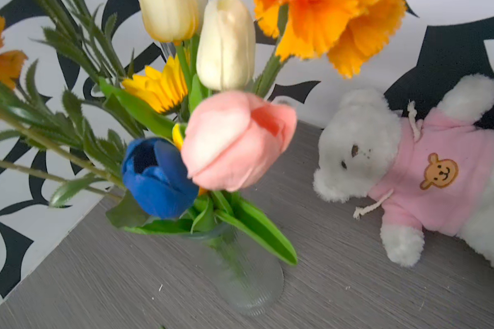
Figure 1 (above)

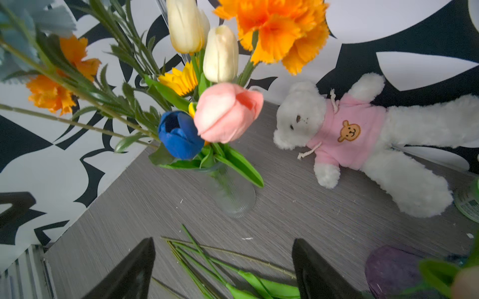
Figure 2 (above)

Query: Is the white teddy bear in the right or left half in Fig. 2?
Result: right
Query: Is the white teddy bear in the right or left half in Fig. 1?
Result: right
